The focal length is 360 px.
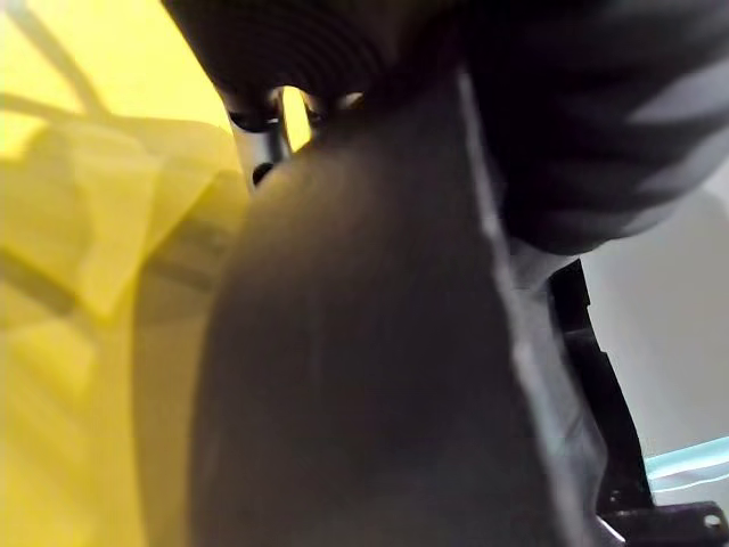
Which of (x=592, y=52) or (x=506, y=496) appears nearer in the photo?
(x=592, y=52)

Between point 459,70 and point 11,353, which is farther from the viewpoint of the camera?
point 11,353

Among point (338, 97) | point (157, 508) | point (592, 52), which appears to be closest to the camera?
point (592, 52)

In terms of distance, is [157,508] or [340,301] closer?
[340,301]

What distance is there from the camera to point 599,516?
0.249 ft

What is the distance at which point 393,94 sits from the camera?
0.064 meters

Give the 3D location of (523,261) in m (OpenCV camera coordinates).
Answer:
(0.029, -0.007, 0.069)

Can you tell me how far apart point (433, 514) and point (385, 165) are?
2.83 inches

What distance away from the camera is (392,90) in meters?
0.064

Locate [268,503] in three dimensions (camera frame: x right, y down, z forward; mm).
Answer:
(-31, 61, 106)

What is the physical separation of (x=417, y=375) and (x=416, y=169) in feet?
0.156

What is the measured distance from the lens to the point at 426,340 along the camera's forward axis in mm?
88

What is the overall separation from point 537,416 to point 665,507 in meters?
0.032

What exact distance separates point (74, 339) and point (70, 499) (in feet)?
0.213

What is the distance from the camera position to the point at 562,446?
89 millimetres

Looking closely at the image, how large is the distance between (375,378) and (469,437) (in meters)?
0.025

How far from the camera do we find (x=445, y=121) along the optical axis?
0.060 meters

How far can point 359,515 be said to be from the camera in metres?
0.083

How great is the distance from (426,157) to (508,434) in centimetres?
6.1

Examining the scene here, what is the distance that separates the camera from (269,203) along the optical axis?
8.8cm

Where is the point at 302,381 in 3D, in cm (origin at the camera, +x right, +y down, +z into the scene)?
(-1.7, 2.1, 8.9)

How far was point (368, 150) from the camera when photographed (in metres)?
0.069

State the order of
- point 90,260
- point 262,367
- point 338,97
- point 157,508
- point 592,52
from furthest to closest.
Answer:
point 90,260
point 157,508
point 262,367
point 338,97
point 592,52
